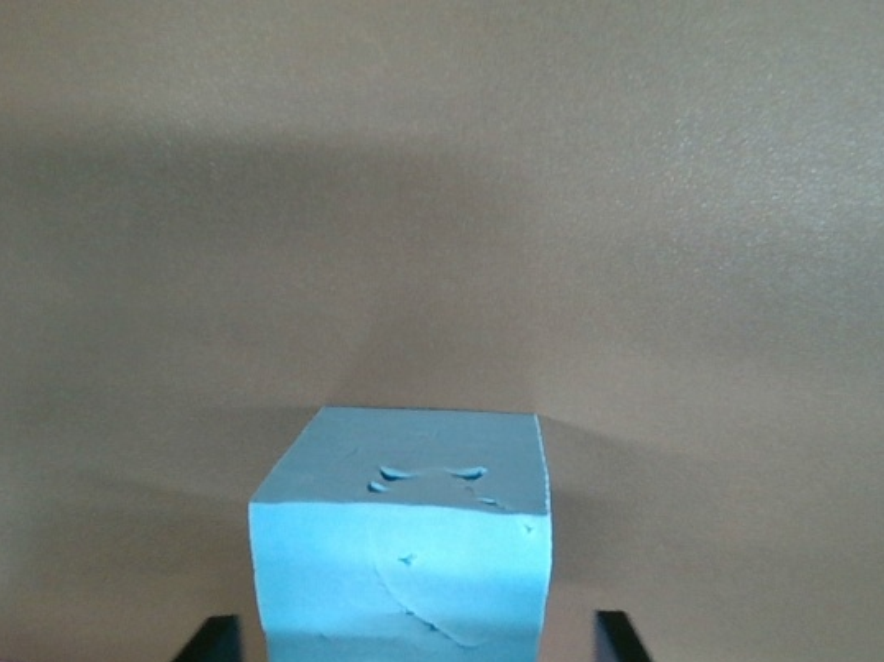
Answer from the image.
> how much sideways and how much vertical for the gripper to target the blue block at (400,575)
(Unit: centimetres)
Left: 0 cm, then up: 3 cm.
